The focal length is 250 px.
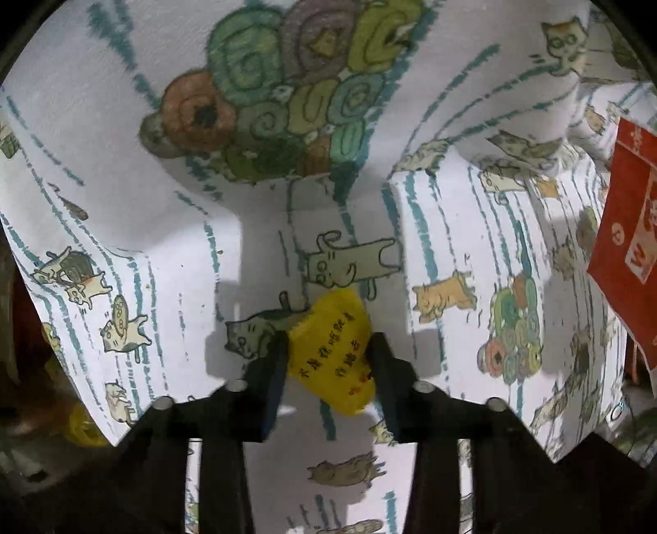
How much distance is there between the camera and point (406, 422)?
6.3cm

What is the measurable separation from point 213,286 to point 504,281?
7.15 inches

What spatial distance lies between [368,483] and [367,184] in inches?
6.99

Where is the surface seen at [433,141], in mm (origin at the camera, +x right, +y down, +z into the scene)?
(54, -67, 107)

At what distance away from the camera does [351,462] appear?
0.118 m

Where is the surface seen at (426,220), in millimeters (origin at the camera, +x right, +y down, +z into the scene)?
(60, -32, 141)

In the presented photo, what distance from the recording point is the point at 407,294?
0.134m

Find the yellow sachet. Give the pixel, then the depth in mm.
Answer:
(333,353), 108 mm

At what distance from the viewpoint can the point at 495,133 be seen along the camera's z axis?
0.087 metres

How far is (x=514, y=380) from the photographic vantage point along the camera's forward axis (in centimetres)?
12.5

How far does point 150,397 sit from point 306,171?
16.4 cm

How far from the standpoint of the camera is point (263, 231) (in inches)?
5.42

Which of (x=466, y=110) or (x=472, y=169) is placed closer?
(x=466, y=110)

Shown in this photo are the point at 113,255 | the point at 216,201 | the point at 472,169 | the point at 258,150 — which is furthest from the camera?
the point at 472,169

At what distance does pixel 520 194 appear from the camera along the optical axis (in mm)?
148

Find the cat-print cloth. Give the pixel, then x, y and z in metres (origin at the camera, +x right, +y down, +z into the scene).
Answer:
(448,230), at (0.074, -0.026, 0.140)

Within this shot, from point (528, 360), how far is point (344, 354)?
139mm

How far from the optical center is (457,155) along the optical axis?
0.130 m

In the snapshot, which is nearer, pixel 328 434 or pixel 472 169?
pixel 328 434

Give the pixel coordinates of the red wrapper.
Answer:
(628, 247)
